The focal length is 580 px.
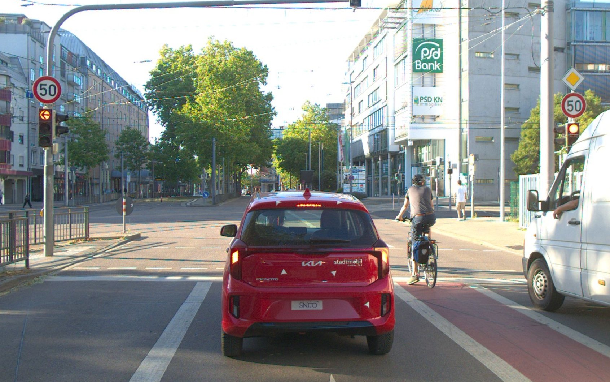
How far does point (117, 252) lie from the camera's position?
14.0 m

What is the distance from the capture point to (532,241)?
8.25 m

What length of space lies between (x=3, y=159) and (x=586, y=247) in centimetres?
7279

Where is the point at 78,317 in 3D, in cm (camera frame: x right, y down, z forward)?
(-273, 145, 707)

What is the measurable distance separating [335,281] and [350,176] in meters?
55.3

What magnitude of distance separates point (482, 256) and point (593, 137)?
7363mm

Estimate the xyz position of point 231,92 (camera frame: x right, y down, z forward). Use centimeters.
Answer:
(-814, -1033, 6441)

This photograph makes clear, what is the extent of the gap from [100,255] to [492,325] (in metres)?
9.60

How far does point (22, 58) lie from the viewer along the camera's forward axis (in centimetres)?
7682

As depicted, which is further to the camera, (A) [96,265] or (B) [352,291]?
(A) [96,265]

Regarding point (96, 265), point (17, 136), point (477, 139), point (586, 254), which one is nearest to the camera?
point (586, 254)

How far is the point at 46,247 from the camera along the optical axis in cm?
1543

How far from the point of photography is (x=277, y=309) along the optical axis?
5.03 metres

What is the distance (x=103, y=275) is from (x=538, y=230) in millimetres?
7199

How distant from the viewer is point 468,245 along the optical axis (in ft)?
54.7

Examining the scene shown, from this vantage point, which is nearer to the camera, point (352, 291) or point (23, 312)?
point (352, 291)

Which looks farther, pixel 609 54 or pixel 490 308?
pixel 609 54

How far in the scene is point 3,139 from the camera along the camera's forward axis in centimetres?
6816

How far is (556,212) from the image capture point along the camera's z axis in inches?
294

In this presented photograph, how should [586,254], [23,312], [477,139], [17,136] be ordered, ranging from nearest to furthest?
1. [586,254]
2. [23,312]
3. [477,139]
4. [17,136]

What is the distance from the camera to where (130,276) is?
1020cm

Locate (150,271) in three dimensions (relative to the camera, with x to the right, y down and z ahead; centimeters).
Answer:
(-288, 143, 1094)

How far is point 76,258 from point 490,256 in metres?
9.55
